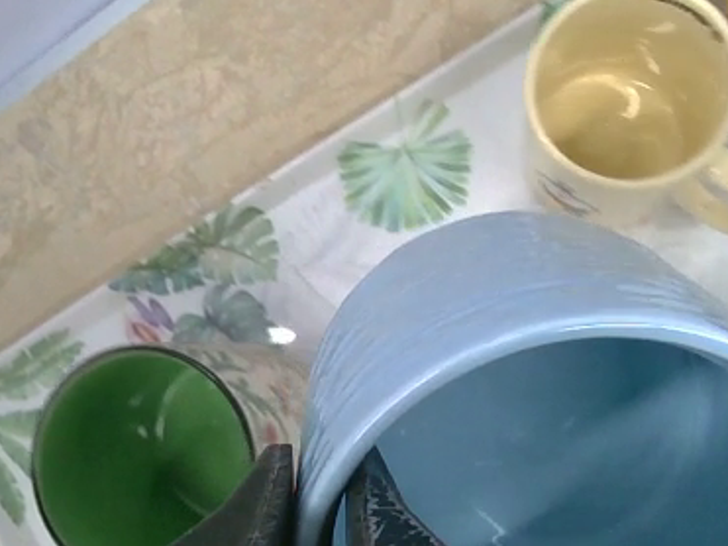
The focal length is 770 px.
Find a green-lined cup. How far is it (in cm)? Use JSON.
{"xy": [136, 456], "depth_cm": 38.4}
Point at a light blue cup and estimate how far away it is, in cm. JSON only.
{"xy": [613, 444], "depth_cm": 19.5}
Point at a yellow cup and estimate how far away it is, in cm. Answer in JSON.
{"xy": [638, 91], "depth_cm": 35.3}
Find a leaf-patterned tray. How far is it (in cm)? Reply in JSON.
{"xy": [397, 179], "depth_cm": 40.0}
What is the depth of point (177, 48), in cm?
43.3
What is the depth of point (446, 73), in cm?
38.4
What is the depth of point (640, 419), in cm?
19.1
